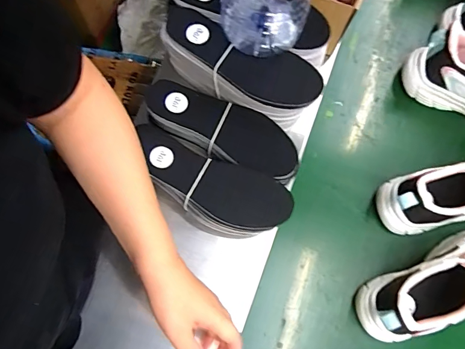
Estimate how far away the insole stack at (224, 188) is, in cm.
50.0
